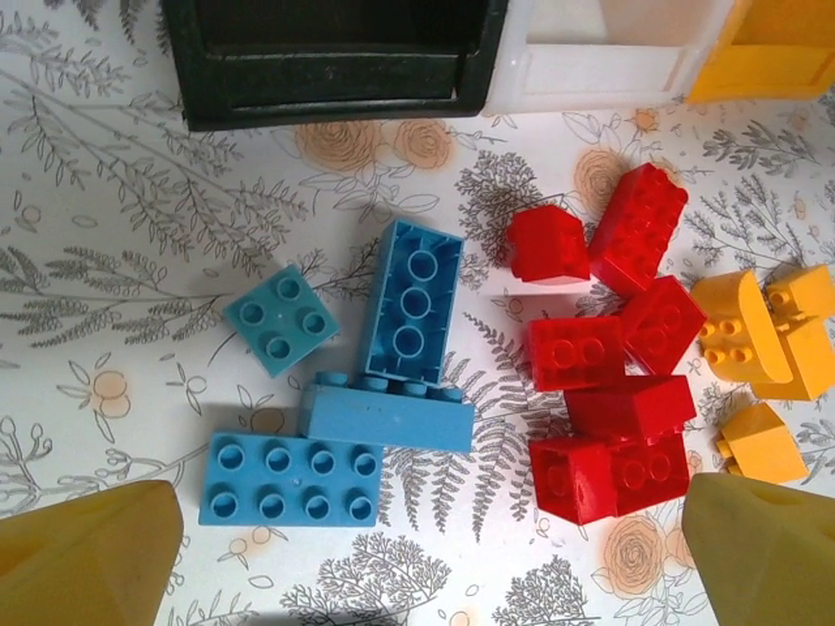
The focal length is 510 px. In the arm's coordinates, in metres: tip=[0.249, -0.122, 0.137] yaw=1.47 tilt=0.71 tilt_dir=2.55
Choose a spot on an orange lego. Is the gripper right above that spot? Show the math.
Orange lego: at (737, 338)
Spot straight below the gripper: (327, 449)
Gap right in the image ≈ 0.215 m
Gap up in the image ≈ 0.046 m
Image right, in the arm's axes = (cos(yaw), sin(yaw)) = (cos(1.47), sin(1.47)) = (0.101, 0.995)
Image up, in the arm's axes = (-sin(yaw), cos(yaw)) = (-0.995, 0.101)
Move = gap right * image right + gap up * image up = 0.215 * (0.101, 0.995) + 0.046 * (-0.995, 0.101) = (-0.024, 0.219) m
New position = tip + move = (0.249, -0.122) + (-0.024, 0.219) = (0.225, 0.097) m
Length of the move = sqrt((-0.024)^2 + 0.219^2) = 0.220 m
Lined up (within 0.02 m)? 0.220 >= 0.02, so no
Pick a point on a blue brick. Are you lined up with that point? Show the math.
Blue brick: at (282, 318)
Spot straight below the gripper: (327, 449)
Gap right in the image ≈ -0.017 m
Gap up in the image ≈ 0.049 m
Image right, in the arm's axes = (cos(yaw), sin(yaw)) = (cos(1.47), sin(1.47)) = (0.101, 0.995)
Image up, in the arm's axes = (-sin(yaw), cos(yaw)) = (-0.995, 0.101)
Move = gap right * image right + gap up * image up = -0.017 * (0.101, 0.995) + 0.049 * (-0.995, 0.101) = (-0.050, -0.012) m
New position = tip + move = (0.249, -0.122) + (-0.050, -0.012) = (0.199, -0.134) m
Length of the move = sqrt((-0.050)^2 + (-0.012)^2) = 0.051 m
Lined up (within 0.02 m)? 0.051 >= 0.02, so no
